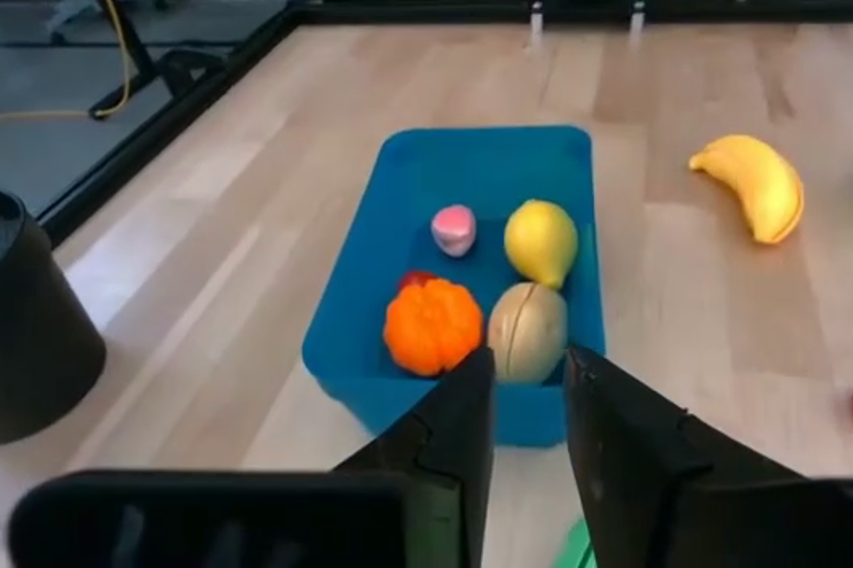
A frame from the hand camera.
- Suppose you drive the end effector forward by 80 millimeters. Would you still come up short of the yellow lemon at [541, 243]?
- Yes.
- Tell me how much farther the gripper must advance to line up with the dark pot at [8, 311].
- Approx. 125 millimeters.
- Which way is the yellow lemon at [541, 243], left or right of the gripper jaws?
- Right.
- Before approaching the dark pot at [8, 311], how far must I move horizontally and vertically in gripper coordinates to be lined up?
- 226 millimeters left, 39 millimeters down.
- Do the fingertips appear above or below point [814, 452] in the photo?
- Above.
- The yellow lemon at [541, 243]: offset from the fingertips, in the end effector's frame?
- 29 millimeters right, 23 millimeters down, 185 millimeters forward.
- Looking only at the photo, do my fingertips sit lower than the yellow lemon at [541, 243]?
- Yes.
